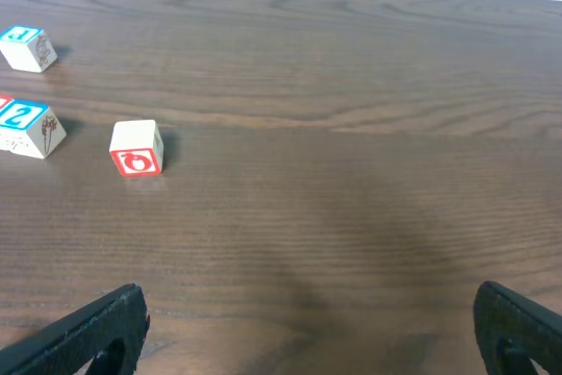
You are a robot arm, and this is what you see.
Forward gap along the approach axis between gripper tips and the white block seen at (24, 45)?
26.1 cm
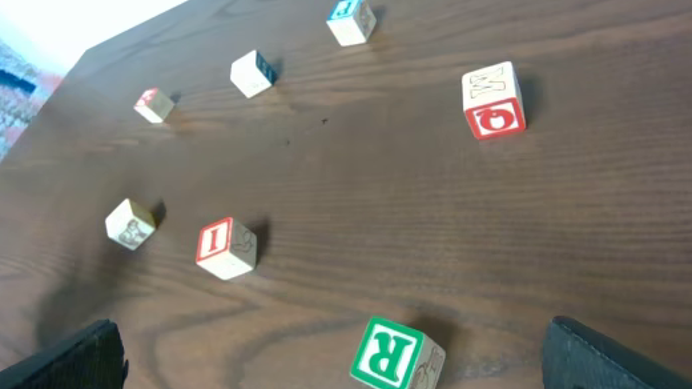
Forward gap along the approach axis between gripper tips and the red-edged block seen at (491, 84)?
18.4 cm
